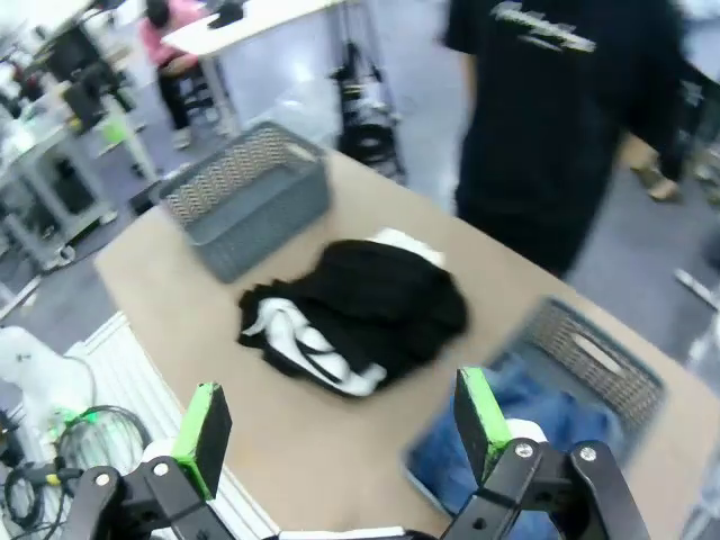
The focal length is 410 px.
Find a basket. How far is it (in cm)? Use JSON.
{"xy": [261, 214], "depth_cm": 68.4}
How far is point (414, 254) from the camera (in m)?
0.599
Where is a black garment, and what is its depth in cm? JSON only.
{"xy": [388, 308], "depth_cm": 52.9}
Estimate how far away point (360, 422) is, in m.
0.564
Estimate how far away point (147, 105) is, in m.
3.068
